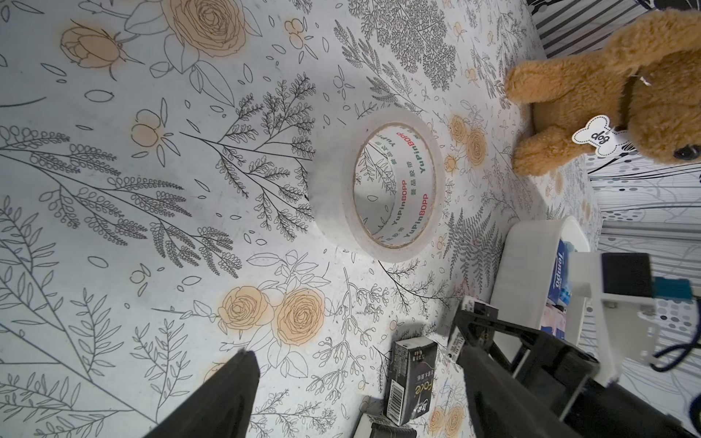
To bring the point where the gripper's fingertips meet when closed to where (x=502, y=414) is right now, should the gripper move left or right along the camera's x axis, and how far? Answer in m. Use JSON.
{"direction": "right", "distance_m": 0.037}

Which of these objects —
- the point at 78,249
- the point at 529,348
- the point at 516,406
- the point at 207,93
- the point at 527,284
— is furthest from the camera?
the point at 527,284

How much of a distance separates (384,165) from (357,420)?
21.0 cm

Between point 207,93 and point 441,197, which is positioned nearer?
point 207,93

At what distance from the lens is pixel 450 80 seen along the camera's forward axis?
0.262 m

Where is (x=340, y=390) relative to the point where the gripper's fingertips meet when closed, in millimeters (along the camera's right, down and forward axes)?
(-12, 81, 109)

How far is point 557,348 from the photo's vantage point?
0.580ft

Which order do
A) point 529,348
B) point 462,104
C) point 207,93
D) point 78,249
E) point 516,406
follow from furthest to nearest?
point 462,104, point 529,348, point 207,93, point 78,249, point 516,406

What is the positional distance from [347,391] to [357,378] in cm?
1.2

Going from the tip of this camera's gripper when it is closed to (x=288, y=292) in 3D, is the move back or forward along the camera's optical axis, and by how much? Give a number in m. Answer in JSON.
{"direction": "forward", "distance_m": 0.078}

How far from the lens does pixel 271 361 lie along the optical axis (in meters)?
0.170

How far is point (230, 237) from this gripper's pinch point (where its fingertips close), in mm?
102

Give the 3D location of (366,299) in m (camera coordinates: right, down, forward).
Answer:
(0.010, 0.064, 0.215)

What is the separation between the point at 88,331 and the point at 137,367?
0.028 meters

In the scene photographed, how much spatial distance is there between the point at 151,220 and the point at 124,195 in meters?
0.015

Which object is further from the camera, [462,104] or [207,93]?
[462,104]

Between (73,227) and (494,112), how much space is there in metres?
0.395

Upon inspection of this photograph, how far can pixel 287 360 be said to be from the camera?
0.176 m

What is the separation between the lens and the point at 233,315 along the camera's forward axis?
154 mm

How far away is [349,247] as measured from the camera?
0.178 metres

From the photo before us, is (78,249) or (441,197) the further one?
(441,197)

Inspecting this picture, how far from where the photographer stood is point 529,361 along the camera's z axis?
0.184 m

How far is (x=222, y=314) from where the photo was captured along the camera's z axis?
15.0 centimetres

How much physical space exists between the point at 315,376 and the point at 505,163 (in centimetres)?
34.0

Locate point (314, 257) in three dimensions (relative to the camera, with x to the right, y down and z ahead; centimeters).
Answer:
(-3.0, 2.6, 18.3)

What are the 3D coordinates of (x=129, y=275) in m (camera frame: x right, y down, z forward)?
(-0.114, 0.026, 0.125)

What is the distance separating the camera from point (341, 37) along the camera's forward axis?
0.186 meters
